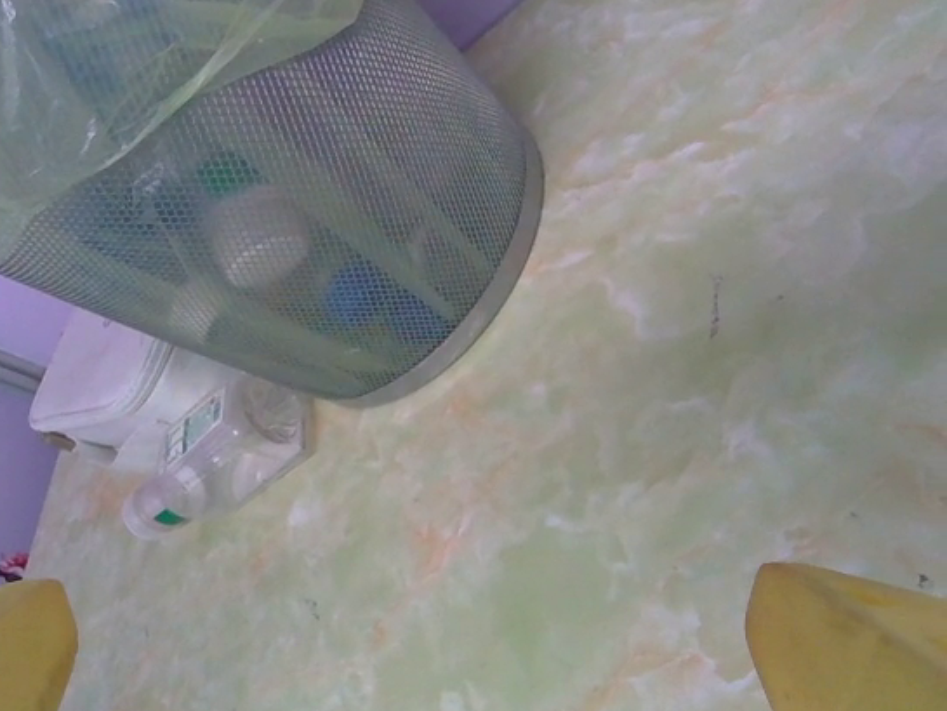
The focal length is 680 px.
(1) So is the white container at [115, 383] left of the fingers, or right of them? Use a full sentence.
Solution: For alignment with the white container at [115, 383], the direction of travel is left.
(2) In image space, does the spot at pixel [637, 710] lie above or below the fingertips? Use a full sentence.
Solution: In the photo, the spot at pixel [637, 710] is below the fingertips.
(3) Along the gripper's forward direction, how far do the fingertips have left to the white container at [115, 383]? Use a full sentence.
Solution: The forward distance from the fingertips along the gripper's axis to the white container at [115, 383] is 33 cm.
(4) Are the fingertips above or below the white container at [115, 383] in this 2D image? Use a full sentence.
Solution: The fingertips appear below the white container at [115, 383] in the 2D image.
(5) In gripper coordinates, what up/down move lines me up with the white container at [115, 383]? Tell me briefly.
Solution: It's 14 cm down in the gripper's frame.
